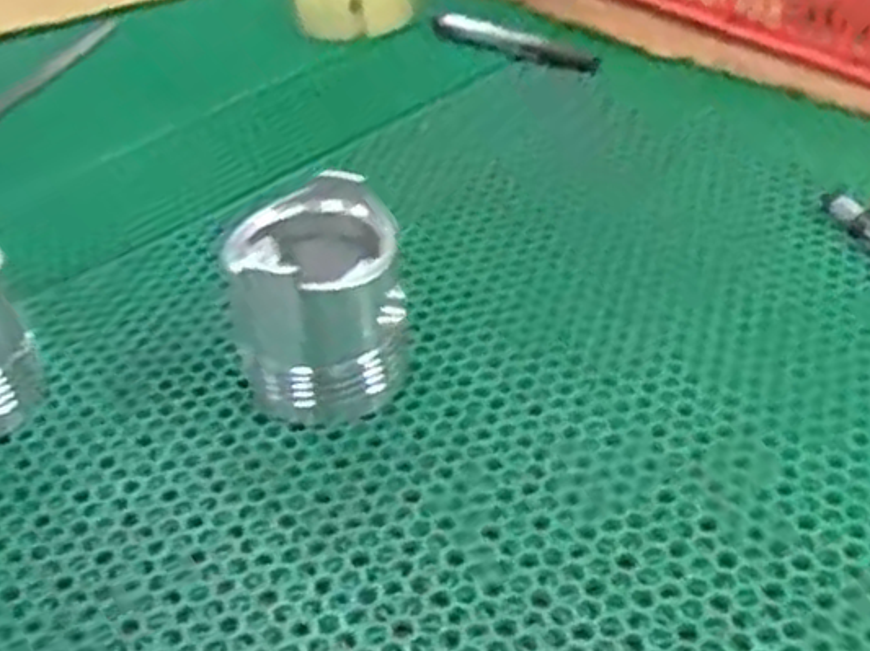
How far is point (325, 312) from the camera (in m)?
0.512
